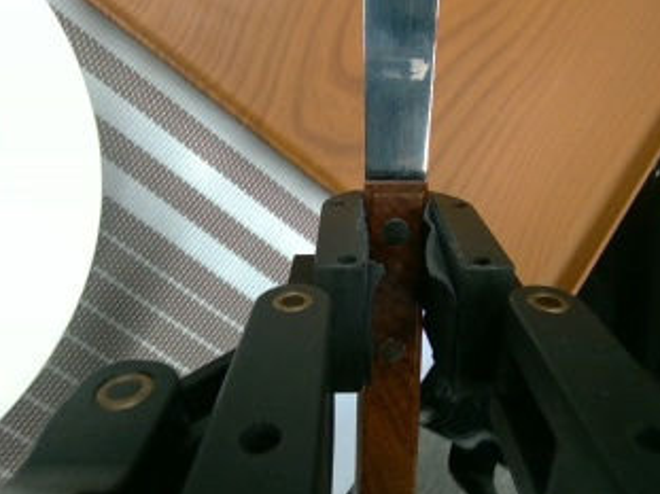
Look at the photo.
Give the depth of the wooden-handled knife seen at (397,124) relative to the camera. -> About 91 mm
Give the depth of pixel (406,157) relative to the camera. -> About 92 mm
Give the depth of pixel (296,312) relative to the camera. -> About 71 mm
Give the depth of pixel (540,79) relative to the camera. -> About 220 mm
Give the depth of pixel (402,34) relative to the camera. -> About 86 mm
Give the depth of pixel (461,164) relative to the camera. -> About 210 mm
